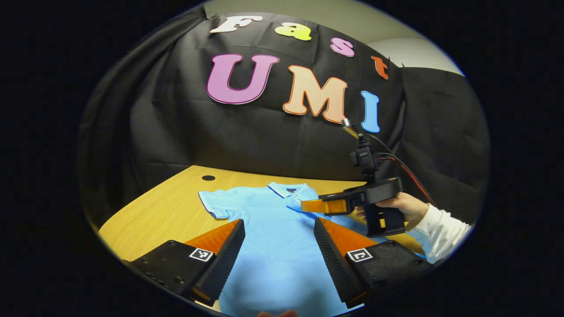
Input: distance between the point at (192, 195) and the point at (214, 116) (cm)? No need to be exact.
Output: approx. 40 centimetres
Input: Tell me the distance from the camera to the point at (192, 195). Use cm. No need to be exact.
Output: approx. 34 centimetres
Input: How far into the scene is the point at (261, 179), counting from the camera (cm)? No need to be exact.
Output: approx. 59 centimetres
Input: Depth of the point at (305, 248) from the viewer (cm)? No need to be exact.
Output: approx. 21 centimetres
